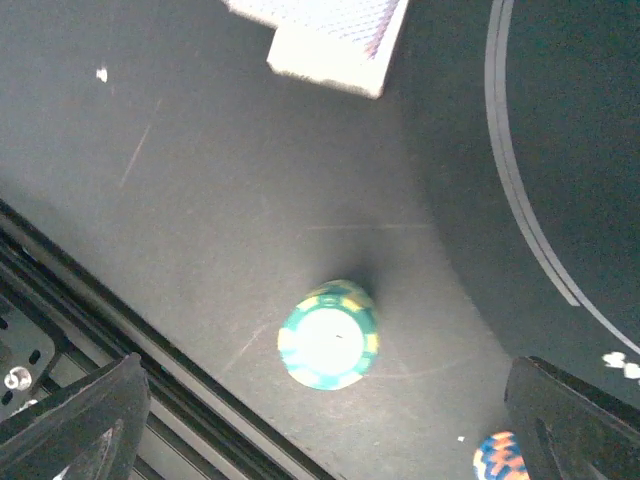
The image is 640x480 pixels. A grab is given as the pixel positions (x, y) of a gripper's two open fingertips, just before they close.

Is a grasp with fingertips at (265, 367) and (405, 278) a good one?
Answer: Yes

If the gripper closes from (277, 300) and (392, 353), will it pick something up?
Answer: Yes

